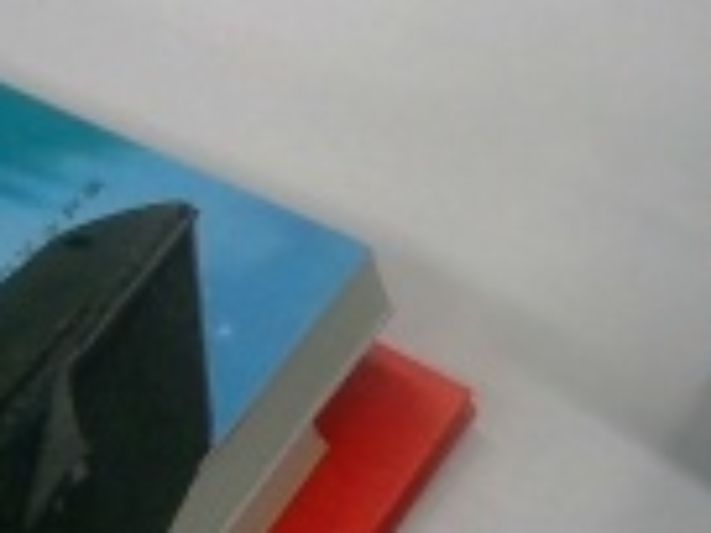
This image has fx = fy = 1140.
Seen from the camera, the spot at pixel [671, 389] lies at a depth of 222 millimetres.
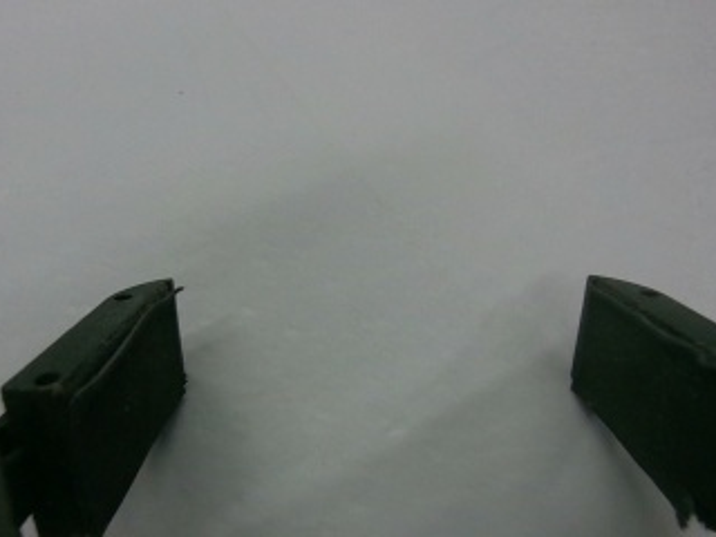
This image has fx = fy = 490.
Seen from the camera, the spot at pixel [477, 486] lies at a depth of 92 millimetres.
